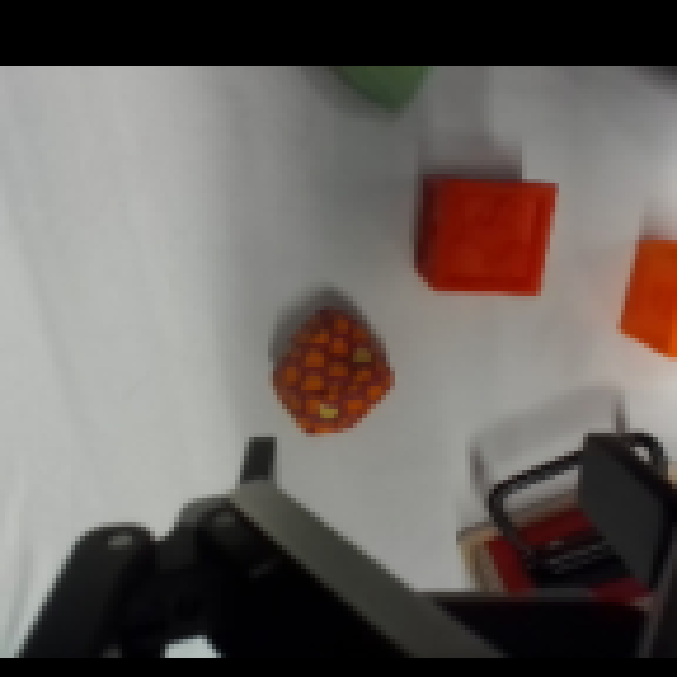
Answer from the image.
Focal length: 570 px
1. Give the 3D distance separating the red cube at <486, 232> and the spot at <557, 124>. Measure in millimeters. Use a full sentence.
The 3D distance between the red cube at <486, 232> and the spot at <557, 124> comes to 86 millimeters.
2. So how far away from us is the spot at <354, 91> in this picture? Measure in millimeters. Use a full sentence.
Relative to the camera, the spot at <354, 91> sits at a depth of 316 millimeters.
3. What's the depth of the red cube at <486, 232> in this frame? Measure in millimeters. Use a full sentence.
The estimated depth of the red cube at <486, 232> from the camera is 291 millimeters.
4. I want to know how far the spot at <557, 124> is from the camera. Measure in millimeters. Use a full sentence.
From where the picture was taken, the spot at <557, 124> is about 324 millimeters away.
